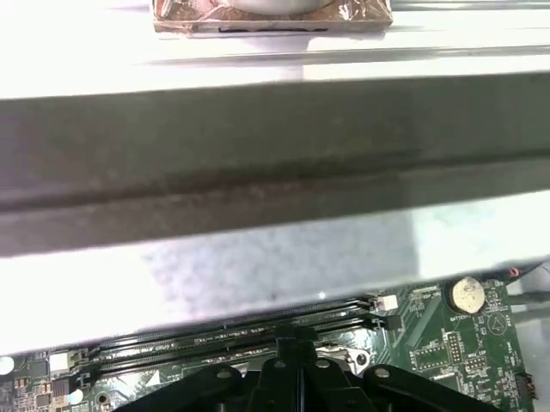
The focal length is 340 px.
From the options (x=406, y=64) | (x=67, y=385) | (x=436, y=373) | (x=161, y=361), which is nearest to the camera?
(x=67, y=385)

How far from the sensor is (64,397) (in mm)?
152

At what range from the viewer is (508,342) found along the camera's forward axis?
19.3cm

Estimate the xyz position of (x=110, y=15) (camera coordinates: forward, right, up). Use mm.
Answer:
(204, -99, 119)

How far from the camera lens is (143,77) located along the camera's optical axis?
201mm

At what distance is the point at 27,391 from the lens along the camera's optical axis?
0.151 meters

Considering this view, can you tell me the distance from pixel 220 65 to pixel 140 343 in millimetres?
164

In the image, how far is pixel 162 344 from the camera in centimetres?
16.2

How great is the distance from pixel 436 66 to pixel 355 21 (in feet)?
0.213

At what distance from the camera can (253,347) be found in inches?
6.61

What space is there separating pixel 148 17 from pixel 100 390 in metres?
0.209

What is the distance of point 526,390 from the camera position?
18.8 centimetres

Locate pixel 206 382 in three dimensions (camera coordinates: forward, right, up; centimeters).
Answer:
(9.6, -1.9, -4.9)

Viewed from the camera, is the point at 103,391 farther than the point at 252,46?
No

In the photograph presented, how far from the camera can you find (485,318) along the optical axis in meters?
0.193

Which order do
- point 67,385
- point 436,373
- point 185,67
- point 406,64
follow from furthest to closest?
point 406,64 > point 185,67 > point 436,373 > point 67,385

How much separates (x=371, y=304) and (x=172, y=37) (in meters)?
0.194

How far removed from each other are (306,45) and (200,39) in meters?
0.068

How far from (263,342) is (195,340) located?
3.3cm

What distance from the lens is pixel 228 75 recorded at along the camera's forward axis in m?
0.210

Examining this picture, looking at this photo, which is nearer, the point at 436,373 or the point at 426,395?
the point at 426,395

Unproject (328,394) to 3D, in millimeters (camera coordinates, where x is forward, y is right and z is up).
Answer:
(89, 15, -49)

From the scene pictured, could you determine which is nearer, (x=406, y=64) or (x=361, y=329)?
(x=361, y=329)
